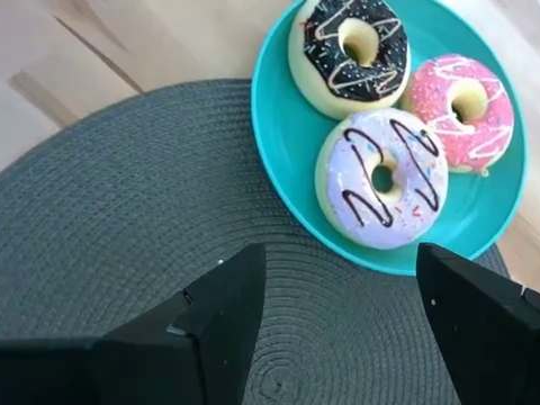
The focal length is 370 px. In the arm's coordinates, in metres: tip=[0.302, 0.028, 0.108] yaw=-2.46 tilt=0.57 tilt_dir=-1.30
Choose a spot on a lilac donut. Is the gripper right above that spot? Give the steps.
Lilac donut: pixel (383, 136)
Where the gripper would land: (281, 262)
Offset right in the image ≈ 0.051 m
Offset up in the image ≈ 0.071 m
Image right, in the arm's axes = (cos(yaw), sin(yaw)) = (cos(-2.46), sin(-2.46)) = (-0.777, -0.630)
Image up, in the arm's axes = (-sin(yaw), cos(yaw)) = (0.630, -0.777)
Move = offset right × image right + offset up × image up = 0.051 × (-0.777, -0.630) + 0.071 × (0.630, -0.777) = (0.005, -0.087) m
Goal = tip + move = (0.302, 0.028) + (0.005, -0.087) = (0.307, -0.059) m
Distance to move = √(0.005² + (-0.087)²) = 0.087 m
Lined up (within 0.02 m)? 0.087 ≥ 0.02, so no
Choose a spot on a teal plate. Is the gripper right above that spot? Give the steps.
Teal plate: pixel (293, 128)
Where the gripper would land: (281, 262)
Offset right in the image ≈ 0.005 m
Offset up in the image ≈ 0.084 m
Image right, in the arm's axes = (cos(yaw), sin(yaw)) = (cos(-2.46), sin(-2.46)) = (-0.777, -0.630)
Image up, in the arm's axes = (-sin(yaw), cos(yaw)) = (0.630, -0.777)
Move = offset right × image right + offset up × image up = 0.005 × (-0.777, -0.630) + 0.084 × (0.630, -0.777) = (0.049, -0.068) m
Goal = tip + move = (0.302, 0.028) + (0.049, -0.068) = (0.351, -0.040) m
Distance to move = √(0.049² + (-0.068)²) = 0.084 m
Lined up (within 0.02 m)? 0.084 ≥ 0.02, so no
